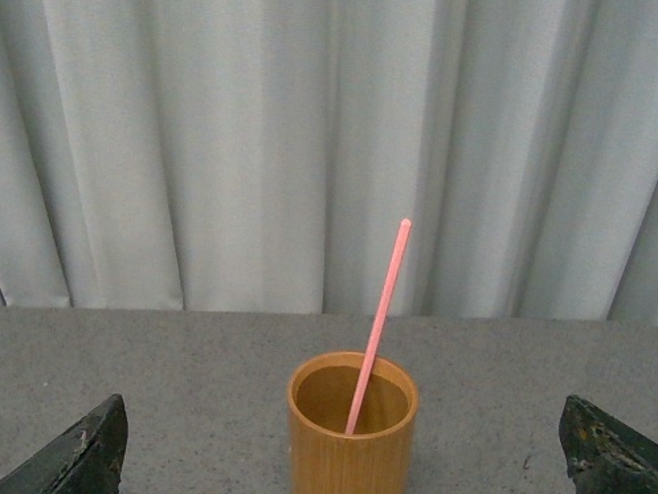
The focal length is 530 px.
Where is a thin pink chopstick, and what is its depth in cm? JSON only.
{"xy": [379, 323], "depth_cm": 35.5}
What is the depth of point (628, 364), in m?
0.562
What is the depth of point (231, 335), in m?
0.603
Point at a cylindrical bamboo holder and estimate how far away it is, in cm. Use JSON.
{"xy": [351, 484], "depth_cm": 32.2}
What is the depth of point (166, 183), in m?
0.591
